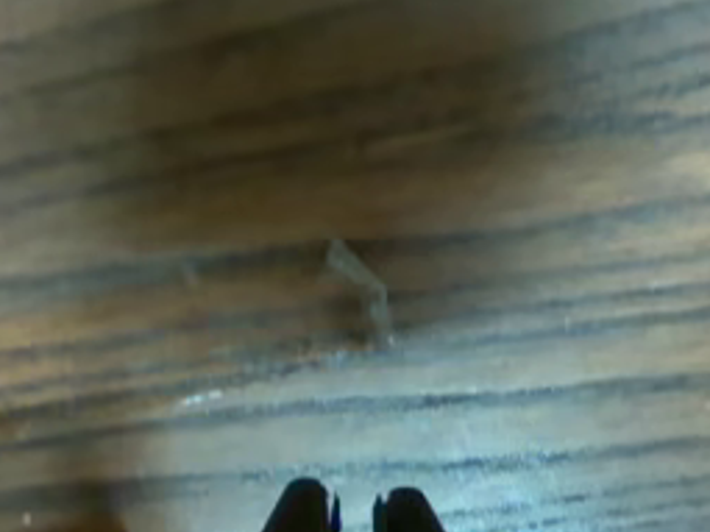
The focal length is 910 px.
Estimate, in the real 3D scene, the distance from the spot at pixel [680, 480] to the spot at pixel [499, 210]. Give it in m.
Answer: 0.046 m
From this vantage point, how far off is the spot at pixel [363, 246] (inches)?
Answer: 4.5 in
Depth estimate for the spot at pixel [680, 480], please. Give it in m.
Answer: 0.123 m
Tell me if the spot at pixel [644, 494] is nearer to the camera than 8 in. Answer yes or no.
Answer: yes
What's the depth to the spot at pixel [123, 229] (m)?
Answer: 0.114 m
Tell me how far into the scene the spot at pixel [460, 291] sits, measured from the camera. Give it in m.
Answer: 0.115 m
